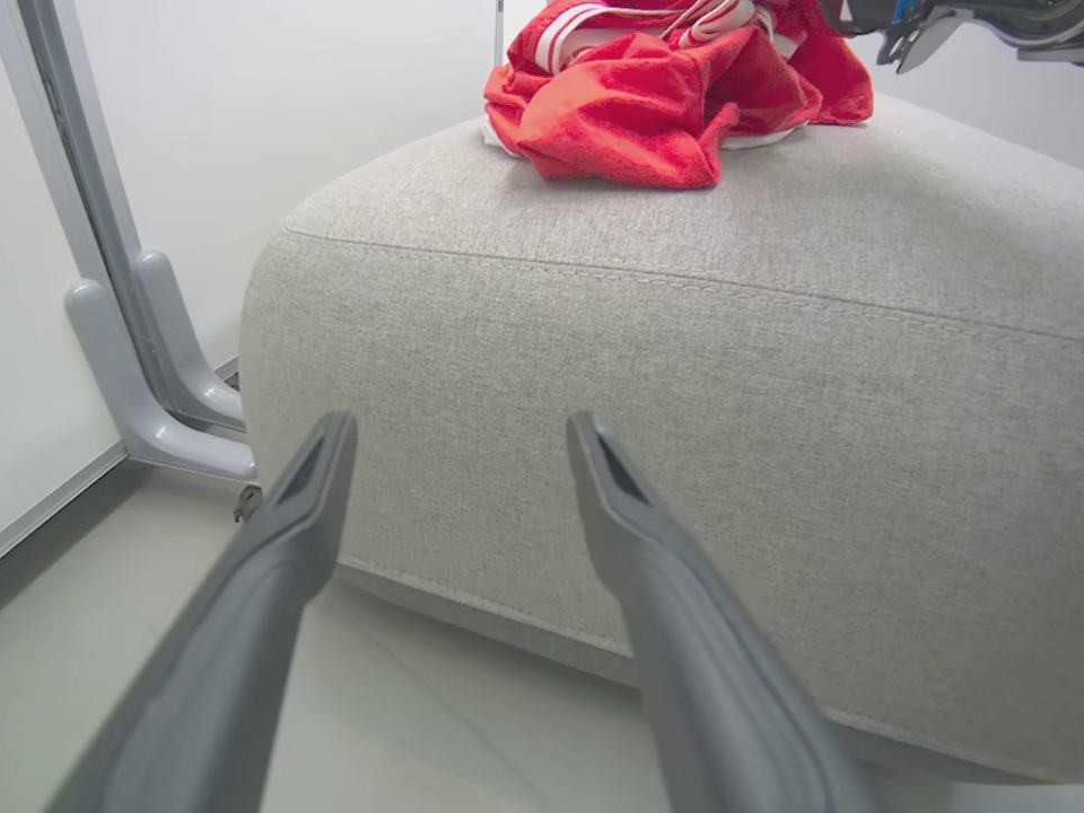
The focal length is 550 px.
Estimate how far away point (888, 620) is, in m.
0.237
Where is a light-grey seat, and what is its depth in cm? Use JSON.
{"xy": [871, 334], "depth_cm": 20.9}
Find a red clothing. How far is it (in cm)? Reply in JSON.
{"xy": [636, 80], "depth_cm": 26.5}
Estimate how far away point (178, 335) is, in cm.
57.8
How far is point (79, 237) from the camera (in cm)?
46.4
